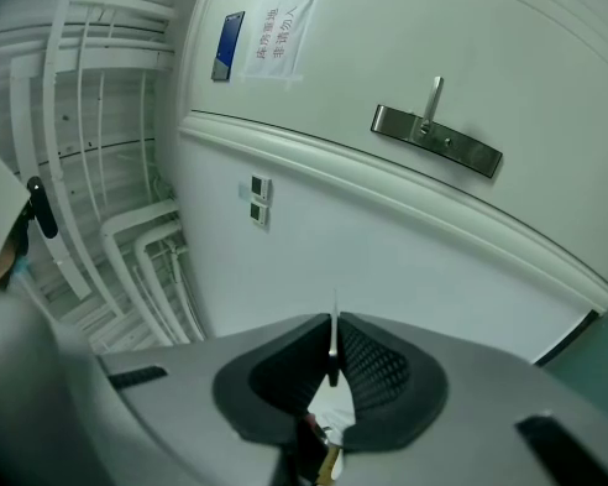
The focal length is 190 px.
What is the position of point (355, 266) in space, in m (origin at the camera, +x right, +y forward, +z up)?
(0.173, 0.620, -0.083)

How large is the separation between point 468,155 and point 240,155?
73.9 cm

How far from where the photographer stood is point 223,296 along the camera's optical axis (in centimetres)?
133.6

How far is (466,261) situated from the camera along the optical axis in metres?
0.409

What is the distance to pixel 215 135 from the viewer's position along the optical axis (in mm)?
666

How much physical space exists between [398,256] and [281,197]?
0.441m

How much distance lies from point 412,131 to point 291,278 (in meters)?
0.710

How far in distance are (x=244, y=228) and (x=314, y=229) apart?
0.370 meters

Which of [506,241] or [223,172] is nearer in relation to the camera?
[506,241]

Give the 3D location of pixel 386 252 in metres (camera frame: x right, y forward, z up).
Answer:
(0.250, 0.537, -0.034)

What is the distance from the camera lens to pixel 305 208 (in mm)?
617

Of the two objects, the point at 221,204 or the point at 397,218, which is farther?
the point at 221,204

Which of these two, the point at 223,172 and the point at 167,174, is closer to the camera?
the point at 223,172

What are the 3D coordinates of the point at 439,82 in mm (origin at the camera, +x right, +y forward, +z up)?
(258, 228, 317)

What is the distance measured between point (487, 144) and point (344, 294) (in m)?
0.668

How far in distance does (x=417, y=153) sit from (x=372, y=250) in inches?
12.29

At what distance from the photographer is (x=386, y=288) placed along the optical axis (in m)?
0.594

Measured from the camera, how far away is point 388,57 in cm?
29.0

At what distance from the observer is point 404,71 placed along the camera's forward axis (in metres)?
0.290

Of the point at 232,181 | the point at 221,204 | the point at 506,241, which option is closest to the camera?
the point at 506,241

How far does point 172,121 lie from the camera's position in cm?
83.2

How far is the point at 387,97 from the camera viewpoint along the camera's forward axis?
0.342 metres

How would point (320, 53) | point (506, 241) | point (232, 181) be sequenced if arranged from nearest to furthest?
point (506, 241) < point (320, 53) < point (232, 181)
